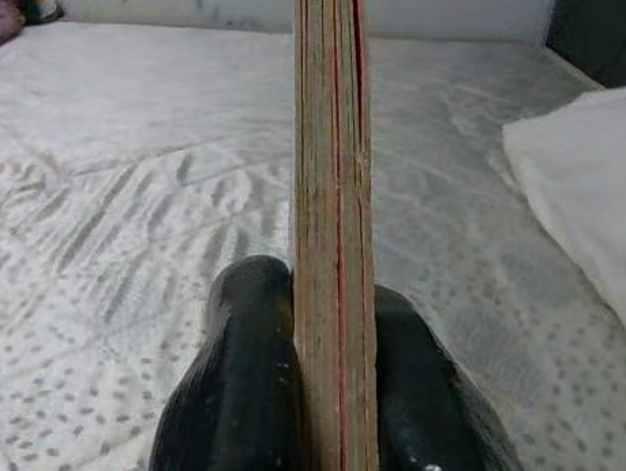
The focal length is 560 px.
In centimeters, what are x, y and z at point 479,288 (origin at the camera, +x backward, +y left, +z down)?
(-51.8, -15.2, 4.9)

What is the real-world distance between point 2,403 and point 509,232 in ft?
1.659

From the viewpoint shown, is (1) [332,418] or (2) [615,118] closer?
(1) [332,418]

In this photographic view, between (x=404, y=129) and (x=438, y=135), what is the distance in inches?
2.02

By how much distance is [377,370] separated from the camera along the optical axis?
0.069 meters

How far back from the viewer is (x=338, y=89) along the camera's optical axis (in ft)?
0.253

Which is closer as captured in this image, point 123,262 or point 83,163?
point 123,262

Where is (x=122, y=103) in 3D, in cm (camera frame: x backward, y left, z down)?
(-87.7, 30.7, -21.2)

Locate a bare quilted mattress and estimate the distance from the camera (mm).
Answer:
[82, 178], 649 mm

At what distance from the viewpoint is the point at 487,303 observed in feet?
1.636

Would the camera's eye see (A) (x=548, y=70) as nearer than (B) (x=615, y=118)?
No

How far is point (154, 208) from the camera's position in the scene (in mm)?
599

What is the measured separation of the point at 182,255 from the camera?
524mm

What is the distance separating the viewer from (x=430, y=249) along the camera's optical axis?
1.866 ft

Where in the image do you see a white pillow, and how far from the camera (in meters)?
(621, 220), 0.496 meters

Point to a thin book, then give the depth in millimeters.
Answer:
[333,206], 72 millimeters

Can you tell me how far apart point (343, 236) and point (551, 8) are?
1460mm

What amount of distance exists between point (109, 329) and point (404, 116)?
0.620 m

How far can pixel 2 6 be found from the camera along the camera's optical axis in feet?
4.024

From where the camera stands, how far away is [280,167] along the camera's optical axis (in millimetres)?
709
